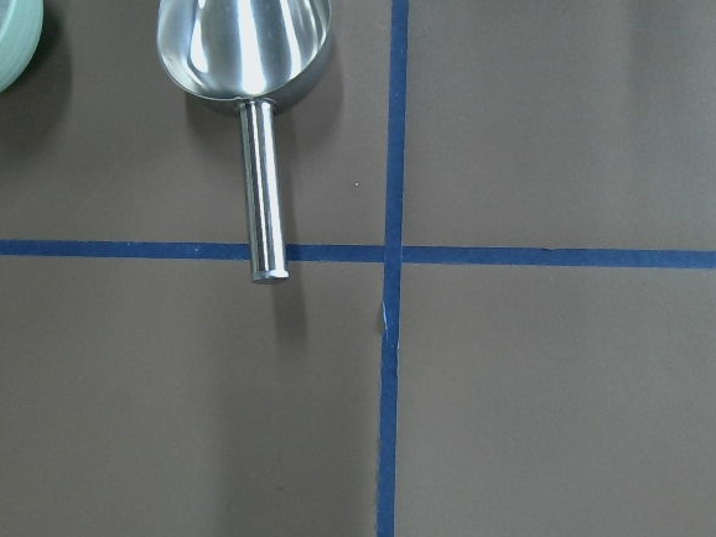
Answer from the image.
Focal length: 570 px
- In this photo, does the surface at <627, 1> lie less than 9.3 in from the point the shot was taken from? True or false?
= False
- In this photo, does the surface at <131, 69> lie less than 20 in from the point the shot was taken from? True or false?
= True
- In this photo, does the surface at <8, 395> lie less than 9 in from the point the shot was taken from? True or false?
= False
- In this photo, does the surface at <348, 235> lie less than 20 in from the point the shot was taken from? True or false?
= True
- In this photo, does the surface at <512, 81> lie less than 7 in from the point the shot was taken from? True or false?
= False
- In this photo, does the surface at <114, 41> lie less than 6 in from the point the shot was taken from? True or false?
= False
